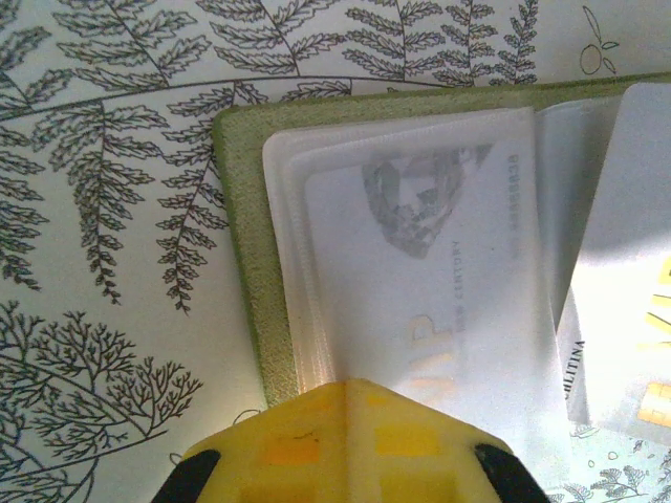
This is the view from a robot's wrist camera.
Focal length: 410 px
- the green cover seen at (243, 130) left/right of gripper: Left.
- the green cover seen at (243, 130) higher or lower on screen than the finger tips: Higher.
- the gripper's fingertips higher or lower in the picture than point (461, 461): Higher.
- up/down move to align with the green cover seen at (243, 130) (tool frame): 0.059 m up.
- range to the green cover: 0.079 m.
